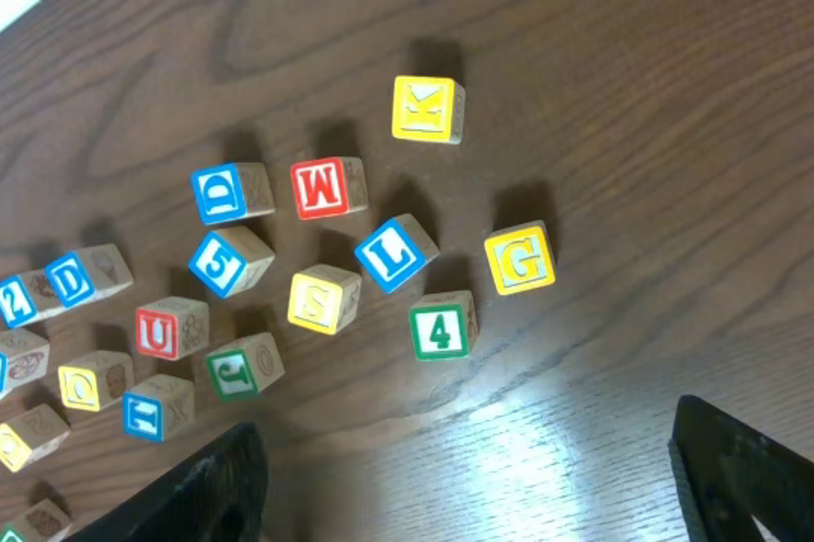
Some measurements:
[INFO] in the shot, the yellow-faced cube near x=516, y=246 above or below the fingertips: above
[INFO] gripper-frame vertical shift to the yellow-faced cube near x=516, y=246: 2.0 cm down
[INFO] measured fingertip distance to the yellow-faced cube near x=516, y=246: 16.0 cm
